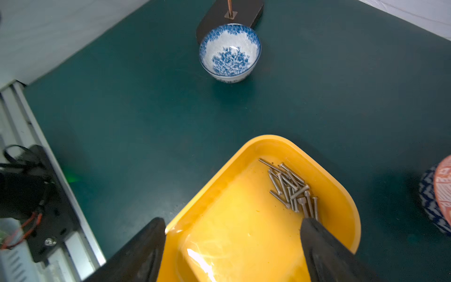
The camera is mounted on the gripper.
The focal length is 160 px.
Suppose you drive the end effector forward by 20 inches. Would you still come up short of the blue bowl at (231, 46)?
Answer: No.
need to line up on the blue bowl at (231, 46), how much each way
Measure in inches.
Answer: I'd say 0.0 inches right and 4.0 inches up.
